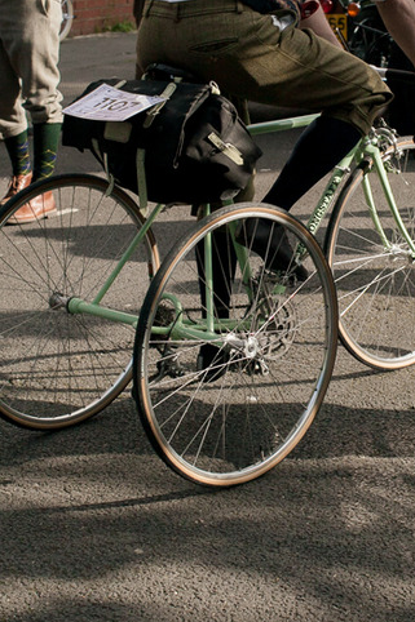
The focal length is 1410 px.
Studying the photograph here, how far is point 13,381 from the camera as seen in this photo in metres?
4.54

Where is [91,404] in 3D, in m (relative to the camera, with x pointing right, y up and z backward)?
(-0.37, -0.30, -4.57)

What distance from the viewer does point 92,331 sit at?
4.56 m

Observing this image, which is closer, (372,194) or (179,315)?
(179,315)

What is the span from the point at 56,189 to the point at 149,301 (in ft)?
2.28

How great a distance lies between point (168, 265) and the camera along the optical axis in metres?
3.72

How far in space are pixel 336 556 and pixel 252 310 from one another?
34.3 inches

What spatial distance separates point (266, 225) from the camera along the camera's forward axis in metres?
4.11

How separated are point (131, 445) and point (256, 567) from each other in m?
0.91

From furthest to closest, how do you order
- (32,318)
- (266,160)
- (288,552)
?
(266,160), (32,318), (288,552)

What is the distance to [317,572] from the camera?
3.56 meters

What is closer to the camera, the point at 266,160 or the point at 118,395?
the point at 118,395

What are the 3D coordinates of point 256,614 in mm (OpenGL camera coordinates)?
(117, -713, -3366)

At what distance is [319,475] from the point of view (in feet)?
13.6

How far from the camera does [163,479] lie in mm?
4161

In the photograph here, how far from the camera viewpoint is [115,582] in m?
3.55

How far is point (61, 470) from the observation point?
4236mm

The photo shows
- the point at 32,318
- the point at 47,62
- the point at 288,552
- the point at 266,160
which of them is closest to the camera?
the point at 288,552

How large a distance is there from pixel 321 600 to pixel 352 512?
19.6 inches

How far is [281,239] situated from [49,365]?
987mm

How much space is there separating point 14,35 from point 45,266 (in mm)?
2735

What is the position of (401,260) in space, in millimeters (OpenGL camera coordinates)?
(676, 177, -4901)

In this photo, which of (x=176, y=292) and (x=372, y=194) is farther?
(x=372, y=194)
